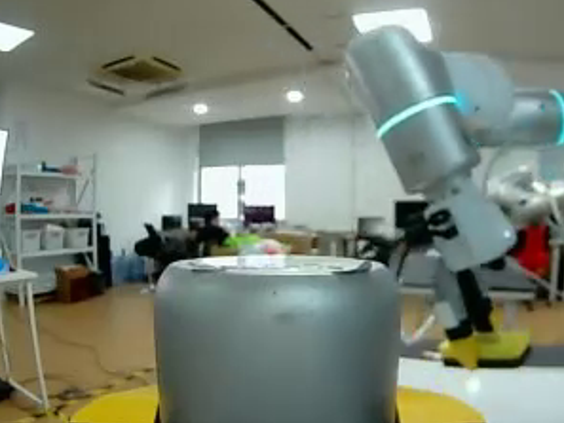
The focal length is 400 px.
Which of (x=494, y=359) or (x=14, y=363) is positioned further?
(x=14, y=363)

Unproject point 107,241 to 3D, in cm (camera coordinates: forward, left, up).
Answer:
(482.2, 224.2, -38.5)

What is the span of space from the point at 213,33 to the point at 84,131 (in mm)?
2458

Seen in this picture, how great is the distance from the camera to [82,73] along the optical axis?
396.4 centimetres

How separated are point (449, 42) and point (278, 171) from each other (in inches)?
113.16

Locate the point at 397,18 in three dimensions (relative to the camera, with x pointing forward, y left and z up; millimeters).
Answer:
(2912, -937, 1579)

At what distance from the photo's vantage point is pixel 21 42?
2977 mm

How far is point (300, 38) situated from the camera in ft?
11.27

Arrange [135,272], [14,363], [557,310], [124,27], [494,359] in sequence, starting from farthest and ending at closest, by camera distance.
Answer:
[135,272], [557,310], [124,27], [14,363], [494,359]

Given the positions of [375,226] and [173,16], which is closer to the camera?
[173,16]

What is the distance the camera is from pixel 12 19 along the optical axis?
2535mm

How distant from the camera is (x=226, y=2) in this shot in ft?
9.13

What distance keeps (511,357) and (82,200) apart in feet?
16.93

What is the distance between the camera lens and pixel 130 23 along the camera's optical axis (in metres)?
2.99

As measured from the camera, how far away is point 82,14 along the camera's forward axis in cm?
269.8

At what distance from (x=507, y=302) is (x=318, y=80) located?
3.63m

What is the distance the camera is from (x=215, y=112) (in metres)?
5.42

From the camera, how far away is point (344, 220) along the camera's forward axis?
509.9 centimetres

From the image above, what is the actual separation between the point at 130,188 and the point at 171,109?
1.24 metres

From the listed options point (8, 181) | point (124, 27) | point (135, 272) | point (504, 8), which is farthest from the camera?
point (135, 272)

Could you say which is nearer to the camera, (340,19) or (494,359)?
(494,359)

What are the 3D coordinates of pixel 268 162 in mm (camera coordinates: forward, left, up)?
(5495, 182, 676)

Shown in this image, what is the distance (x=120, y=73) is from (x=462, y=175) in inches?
174.96
